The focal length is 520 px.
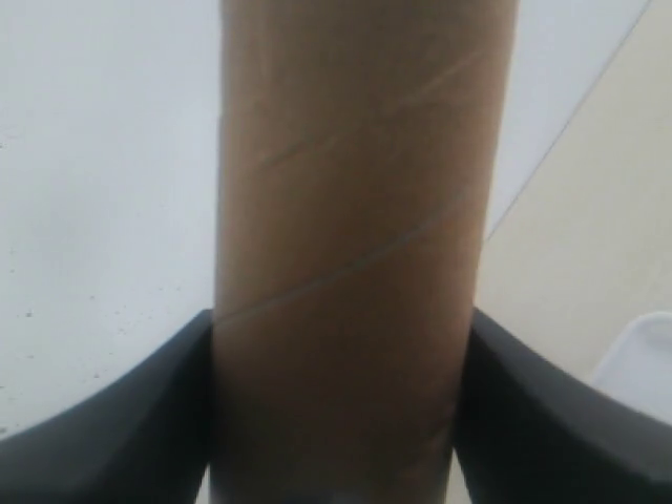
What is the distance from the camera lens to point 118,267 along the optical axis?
15.24 inches

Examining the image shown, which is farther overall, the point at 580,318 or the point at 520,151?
the point at 520,151

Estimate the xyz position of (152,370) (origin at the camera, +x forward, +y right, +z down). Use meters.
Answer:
(0.091, -0.032, 0.025)

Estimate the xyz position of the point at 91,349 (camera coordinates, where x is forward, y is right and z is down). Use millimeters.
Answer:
(401, -186, 93)

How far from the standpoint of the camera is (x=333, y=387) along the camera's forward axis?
0.289ft

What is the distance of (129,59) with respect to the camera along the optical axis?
0.341 metres

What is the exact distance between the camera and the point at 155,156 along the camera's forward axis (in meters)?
0.371

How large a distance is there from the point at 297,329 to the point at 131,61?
0.311 metres

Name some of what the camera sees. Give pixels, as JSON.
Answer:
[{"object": "tube", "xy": [357, 231]}]

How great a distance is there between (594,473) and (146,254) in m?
0.370

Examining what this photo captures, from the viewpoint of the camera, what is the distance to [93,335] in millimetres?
398

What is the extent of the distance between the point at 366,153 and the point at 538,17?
0.490 meters

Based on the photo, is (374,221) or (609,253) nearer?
(374,221)

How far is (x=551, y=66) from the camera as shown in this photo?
0.524 meters

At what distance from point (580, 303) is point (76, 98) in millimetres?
427

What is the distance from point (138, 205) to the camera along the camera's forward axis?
0.377 metres

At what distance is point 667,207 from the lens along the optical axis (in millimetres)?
442

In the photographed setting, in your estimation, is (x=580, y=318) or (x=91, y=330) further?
(x=580, y=318)
